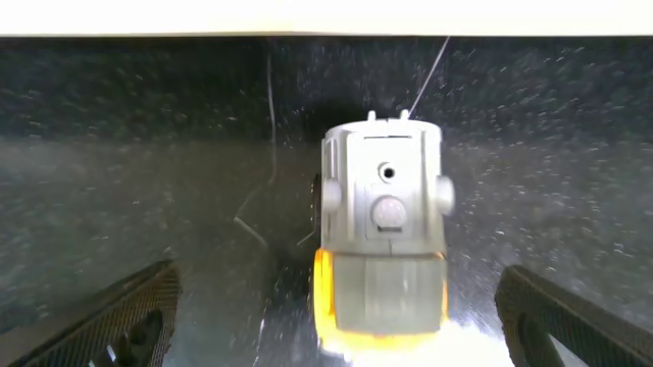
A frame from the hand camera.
(1) Depth to pixel (579, 194), please. Answer in cm.
Solution: 17.6 cm.
(2) For this image, is pixel (563, 86) less than 46 cm away from the camera? Answer yes or no.
Solution: Yes.
(3) If you stretched a string from pixel (101, 107) straight to pixel (467, 126), how long would it be in cm?
Solution: 21.3 cm.
(4) How far is pixel (305, 110) from me, looking through this camera in cm?
Solution: 18.9 cm.
(5) Along the viewing direction, how far away is pixel (101, 107) in cm?
Solution: 19.5 cm.
(6) What's the camera's distance to pixel (80, 202) in cm?
Solution: 18.7 cm.
(7) Give me the range from the camera to pixel (208, 168). Answer in cm.
Solution: 18.6 cm.
